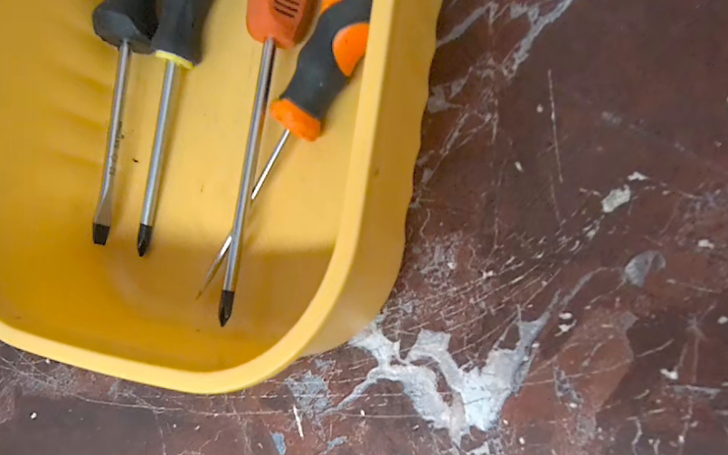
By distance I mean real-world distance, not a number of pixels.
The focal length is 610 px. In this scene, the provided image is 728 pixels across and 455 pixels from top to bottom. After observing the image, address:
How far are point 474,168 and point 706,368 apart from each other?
0.096 meters

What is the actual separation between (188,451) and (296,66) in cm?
15.1

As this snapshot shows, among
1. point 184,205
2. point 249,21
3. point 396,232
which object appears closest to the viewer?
point 396,232

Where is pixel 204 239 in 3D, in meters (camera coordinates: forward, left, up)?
(0.255, 0.064, -0.007)

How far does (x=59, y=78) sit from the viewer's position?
0.852ft

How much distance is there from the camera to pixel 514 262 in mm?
205

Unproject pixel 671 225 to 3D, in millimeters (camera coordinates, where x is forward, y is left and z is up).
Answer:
(187, -96, -1)

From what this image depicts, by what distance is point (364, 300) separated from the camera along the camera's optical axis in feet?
0.612

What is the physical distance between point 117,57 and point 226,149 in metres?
0.066

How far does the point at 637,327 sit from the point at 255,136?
0.495 feet

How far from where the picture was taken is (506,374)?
0.200m

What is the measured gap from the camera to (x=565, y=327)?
0.194m

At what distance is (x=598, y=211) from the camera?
0.197 m

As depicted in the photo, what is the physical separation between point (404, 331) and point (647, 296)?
82mm

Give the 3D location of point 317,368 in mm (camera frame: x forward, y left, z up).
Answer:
(230, 17, -52)

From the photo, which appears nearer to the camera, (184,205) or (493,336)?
(493,336)

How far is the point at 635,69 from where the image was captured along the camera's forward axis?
200 millimetres

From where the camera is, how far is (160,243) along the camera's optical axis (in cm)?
26.3

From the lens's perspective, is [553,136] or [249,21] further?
[249,21]

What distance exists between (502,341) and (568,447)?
0.039 meters

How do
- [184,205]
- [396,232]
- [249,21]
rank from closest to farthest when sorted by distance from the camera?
[396,232] < [249,21] < [184,205]

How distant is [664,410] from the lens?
0.583 ft

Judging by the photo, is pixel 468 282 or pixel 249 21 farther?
pixel 249 21
